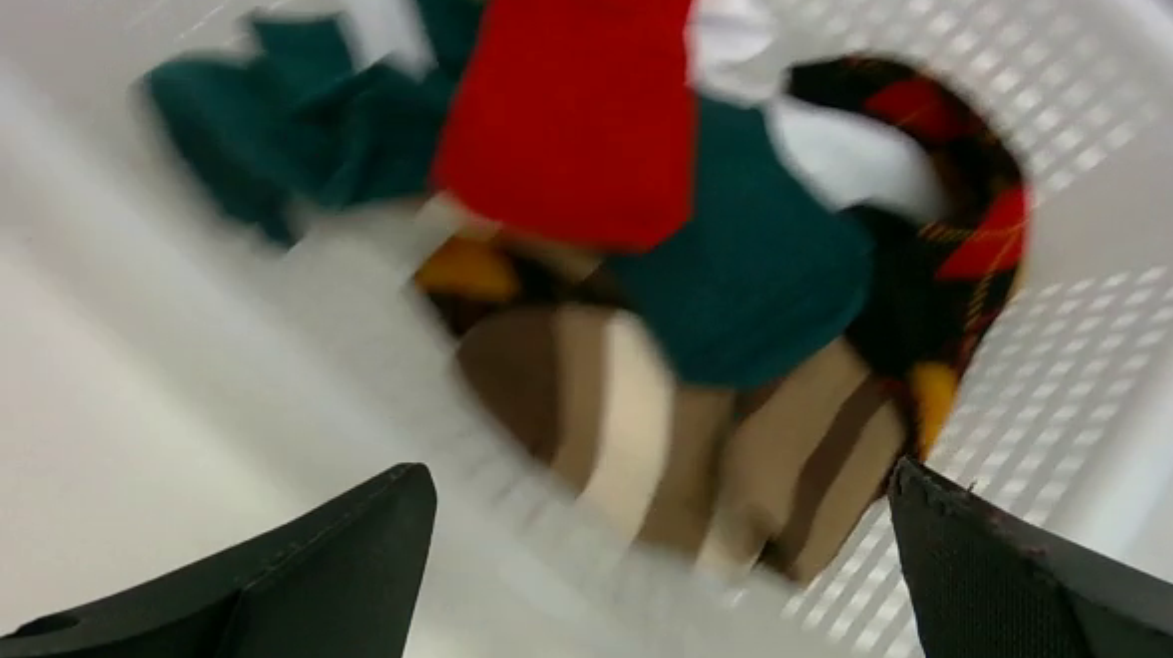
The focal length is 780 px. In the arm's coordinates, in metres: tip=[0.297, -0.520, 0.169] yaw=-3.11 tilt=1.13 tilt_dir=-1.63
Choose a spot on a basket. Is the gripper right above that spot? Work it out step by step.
Basket: at (134, 240)
Spot straight below the gripper: (596, 523)
Gap right in the image: about -0.114 m
Gap up in the image: about 0.056 m
Image right, in the arm's axes = (cos(yaw), sin(yaw)) = (cos(-3.11), sin(-3.11)) = (-1.000, -0.032)
Image up, in the arm's axes = (-sin(yaw), cos(yaw)) = (0.032, -1.000)
Move = gap right * image right + gap up * image up = -0.114 * (-1.000, -0.032) + 0.056 * (0.032, -1.000) = (0.116, -0.052) m
New position = tip + move = (0.297, -0.520) + (0.116, -0.052) = (0.413, -0.572) m
Length of the move = sqrt(0.116^2 + (-0.052)^2) = 0.127 m
Lined up (within 0.02 m)? 0.127 >= 0.02, so no
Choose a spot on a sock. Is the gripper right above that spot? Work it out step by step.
Sock: at (569, 132)
Spot straight below the gripper: (596, 523)
Gap right in the image: about -0.014 m
Gap up in the image: about 0.112 m
Image right, in the arm's axes = (cos(yaw), sin(yaw)) = (cos(-3.11), sin(-3.11)) = (-1.000, -0.032)
Image up, in the arm's axes = (-sin(yaw), cos(yaw)) = (0.032, -1.000)
Move = gap right * image right + gap up * image up = -0.014 * (-1.000, -0.032) + 0.112 * (0.032, -1.000) = (0.018, -0.112) m
New position = tip + move = (0.297, -0.520) + (0.018, -0.112) = (0.315, -0.632) m
Length of the move = sqrt(0.018^2 + (-0.112)^2) = 0.113 m
Lined up (within 0.02 m)? 0.113 >= 0.02, so no
